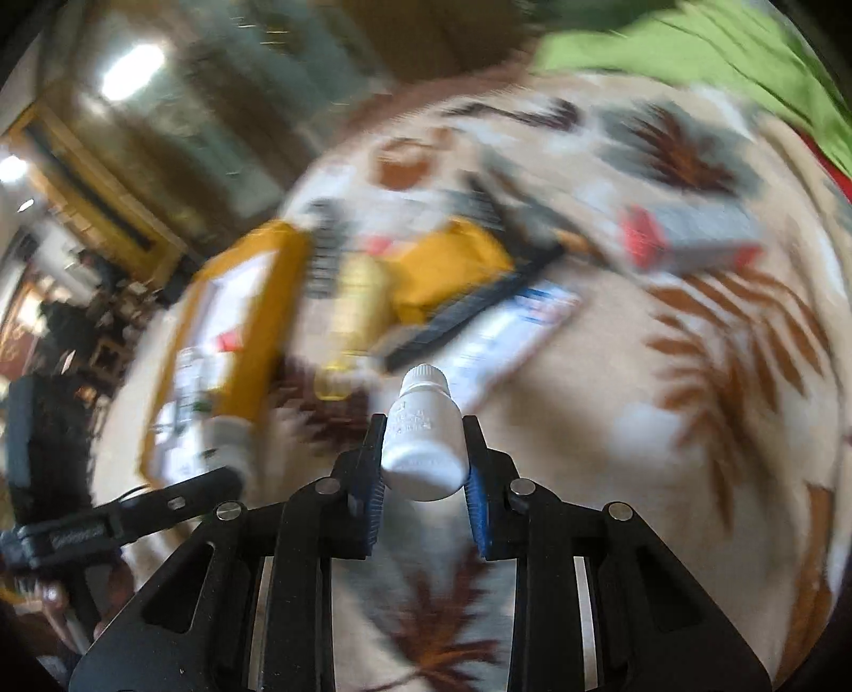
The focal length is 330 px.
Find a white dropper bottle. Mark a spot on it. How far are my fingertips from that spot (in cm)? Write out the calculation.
Where the fingertips would meet: at (426, 438), depth ≈ 12.9 cm
White dropper bottle: at (424, 450), depth ≈ 8.7 cm
Ahead = object depth - fingertip depth = 8.7 - 12.9 = -4.2 cm
Right of the fingertips ≈ -0.1 cm
Down from the fingertips ≈ -0.8 cm
Distance = √(ahead² + right² + down²) = √((-4.2)² + (-0.1)² + (-0.8)²) = 4.3 cm
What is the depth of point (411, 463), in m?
0.088
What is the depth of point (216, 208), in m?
1.590
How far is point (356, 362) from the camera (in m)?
0.235
